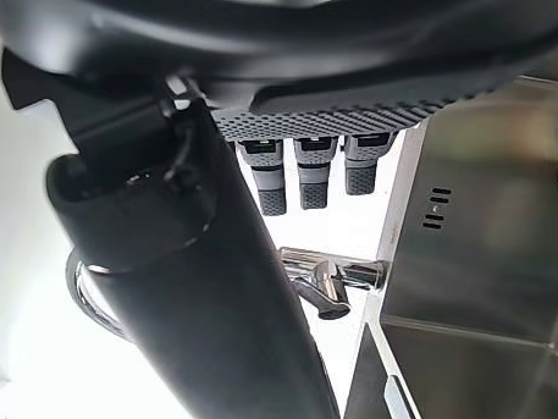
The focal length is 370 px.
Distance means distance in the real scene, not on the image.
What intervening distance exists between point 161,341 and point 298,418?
0.116ft

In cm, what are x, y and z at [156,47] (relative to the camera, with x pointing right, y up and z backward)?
(-1.5, 2.0, -4.7)

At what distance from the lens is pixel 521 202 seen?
1.273ft

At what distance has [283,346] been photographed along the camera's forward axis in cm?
6.7

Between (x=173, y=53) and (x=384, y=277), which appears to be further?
(x=384, y=277)

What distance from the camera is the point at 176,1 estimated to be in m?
0.043

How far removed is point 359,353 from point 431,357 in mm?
111

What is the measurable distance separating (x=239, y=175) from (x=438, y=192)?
38.0 centimetres

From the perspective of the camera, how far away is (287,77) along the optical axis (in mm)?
54

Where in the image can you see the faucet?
[325,280]

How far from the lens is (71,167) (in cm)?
5.5

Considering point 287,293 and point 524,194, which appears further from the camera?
point 524,194

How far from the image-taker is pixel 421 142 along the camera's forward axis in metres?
0.396

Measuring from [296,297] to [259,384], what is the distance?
1.8 cm

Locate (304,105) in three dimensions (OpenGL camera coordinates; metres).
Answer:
(0.004, 0.017, -0.060)

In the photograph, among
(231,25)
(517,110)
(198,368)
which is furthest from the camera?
(517,110)

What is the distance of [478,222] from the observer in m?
0.398

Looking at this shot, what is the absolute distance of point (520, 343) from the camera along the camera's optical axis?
415 mm
